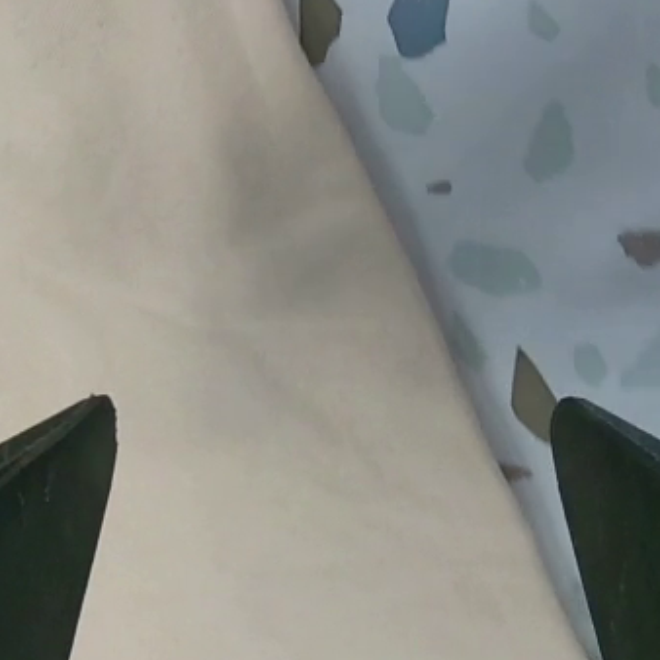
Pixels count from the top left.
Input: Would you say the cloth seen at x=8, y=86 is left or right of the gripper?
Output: left
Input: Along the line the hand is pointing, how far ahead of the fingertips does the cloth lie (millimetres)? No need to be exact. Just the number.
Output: 75
